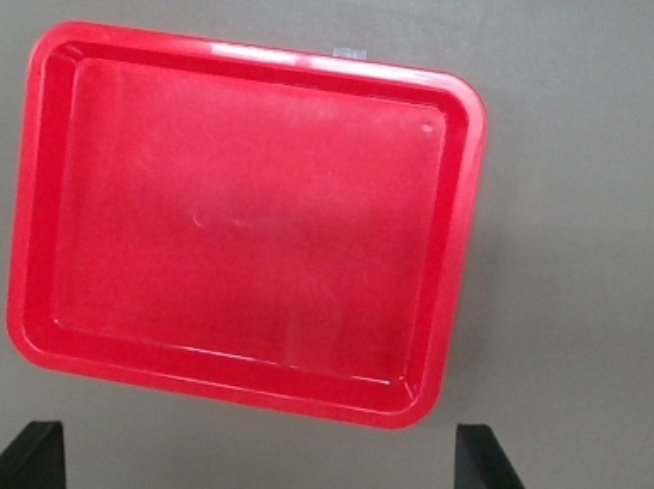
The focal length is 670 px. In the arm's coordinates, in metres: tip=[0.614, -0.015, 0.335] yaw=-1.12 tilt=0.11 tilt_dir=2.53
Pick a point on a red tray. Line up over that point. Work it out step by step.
Red tray: pixel (242, 231)
Spot straight below the gripper: (332, 205)
Error right in the picture: about -0.070 m
Error up in the picture: about -0.020 m
Picture right, in the arm's axes = (cos(yaw), sin(yaw)) = (cos(-1.12), sin(-1.12)) = (0.436, -0.900)
Picture up, in the arm's axes = (-sin(yaw), cos(yaw)) = (0.900, 0.436)
Move = error right * picture right + error up * picture up = -0.070 * (0.436, -0.900) + (-0.020) * (0.900, 0.436) = (-0.049, 0.054) m
New position = tip + move = (0.614, -0.015) + (-0.049, 0.054) = (0.565, 0.039) m
Length of the move = sqrt((-0.049)^2 + 0.054^2) = 0.073 m
Lined up to begin with (within 0.02 m)? 0.073 >= 0.02, so no
